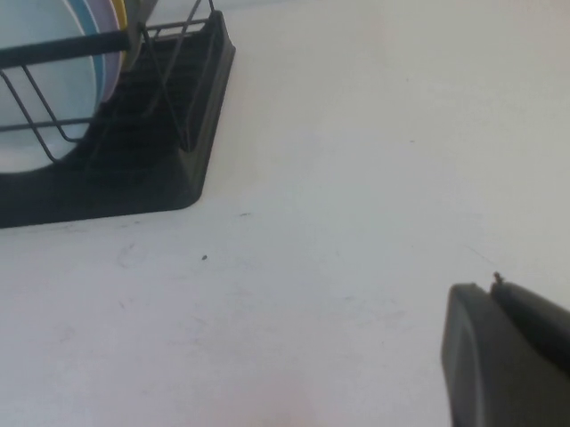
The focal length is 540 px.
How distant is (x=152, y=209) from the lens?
16.00 inches

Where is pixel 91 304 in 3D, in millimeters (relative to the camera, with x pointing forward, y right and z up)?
(343, -118, -54)

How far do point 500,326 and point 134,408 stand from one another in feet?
0.756

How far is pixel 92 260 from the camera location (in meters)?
0.377

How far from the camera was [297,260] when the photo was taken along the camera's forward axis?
1.122 ft

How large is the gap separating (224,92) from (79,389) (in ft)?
1.121

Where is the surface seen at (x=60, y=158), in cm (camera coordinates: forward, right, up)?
(41.6, -16.7, 4.7)

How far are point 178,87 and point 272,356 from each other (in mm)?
284

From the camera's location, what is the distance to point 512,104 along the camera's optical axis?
0.442m

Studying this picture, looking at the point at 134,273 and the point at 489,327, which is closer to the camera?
the point at 489,327

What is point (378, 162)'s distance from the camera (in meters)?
0.410

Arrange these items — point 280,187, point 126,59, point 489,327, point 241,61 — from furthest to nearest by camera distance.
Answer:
1. point 241,61
2. point 126,59
3. point 280,187
4. point 489,327

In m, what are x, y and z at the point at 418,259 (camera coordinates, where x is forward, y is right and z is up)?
(0.324, 0.084, -0.024)

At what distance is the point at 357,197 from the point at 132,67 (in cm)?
27.3

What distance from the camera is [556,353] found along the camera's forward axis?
0.088 meters

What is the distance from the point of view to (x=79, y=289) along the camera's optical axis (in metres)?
0.356

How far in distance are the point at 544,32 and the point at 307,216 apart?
0.346 metres

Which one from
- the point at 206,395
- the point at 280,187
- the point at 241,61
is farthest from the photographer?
the point at 241,61

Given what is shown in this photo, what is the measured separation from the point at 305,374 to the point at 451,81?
0.329 metres

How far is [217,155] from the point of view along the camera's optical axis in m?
0.459

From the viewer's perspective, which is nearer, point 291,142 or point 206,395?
point 206,395

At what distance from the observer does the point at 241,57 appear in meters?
0.622

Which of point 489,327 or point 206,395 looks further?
point 206,395
